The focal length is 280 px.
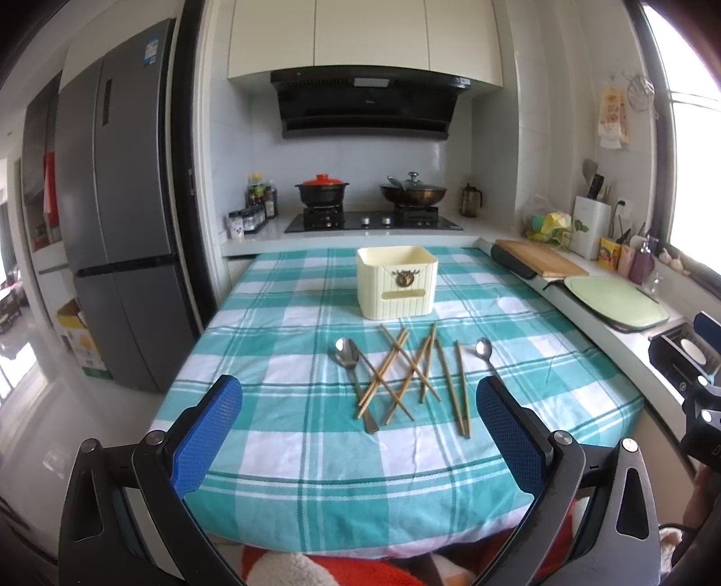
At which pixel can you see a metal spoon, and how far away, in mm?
[354,379], 443 mm

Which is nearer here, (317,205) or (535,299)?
(535,299)

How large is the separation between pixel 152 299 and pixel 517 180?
1717 mm

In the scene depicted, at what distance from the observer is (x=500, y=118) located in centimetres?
102.7

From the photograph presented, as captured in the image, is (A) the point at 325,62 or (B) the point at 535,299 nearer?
(B) the point at 535,299

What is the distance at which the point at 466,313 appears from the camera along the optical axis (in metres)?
0.622

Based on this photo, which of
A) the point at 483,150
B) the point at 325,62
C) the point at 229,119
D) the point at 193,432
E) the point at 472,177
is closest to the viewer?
the point at 193,432

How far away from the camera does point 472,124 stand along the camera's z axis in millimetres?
1319

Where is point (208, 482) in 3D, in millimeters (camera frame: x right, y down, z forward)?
(-185, 227, 252)

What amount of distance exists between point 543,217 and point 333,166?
1100 millimetres

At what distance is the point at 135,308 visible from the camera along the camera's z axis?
1.002 m

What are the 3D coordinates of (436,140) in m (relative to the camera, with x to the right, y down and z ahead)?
(0.453, -0.913, 1.378)

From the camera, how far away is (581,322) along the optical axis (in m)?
0.504

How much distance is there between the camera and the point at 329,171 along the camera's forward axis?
4.683 ft

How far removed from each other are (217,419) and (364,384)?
0.362 meters

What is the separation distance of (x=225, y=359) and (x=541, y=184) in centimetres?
140.5

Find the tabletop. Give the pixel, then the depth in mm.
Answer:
(280, 433), 339 mm

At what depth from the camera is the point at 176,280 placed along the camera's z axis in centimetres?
96.0

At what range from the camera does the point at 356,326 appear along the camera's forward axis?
23.01 inches

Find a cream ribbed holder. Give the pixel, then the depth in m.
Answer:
(398, 282), 0.569 m
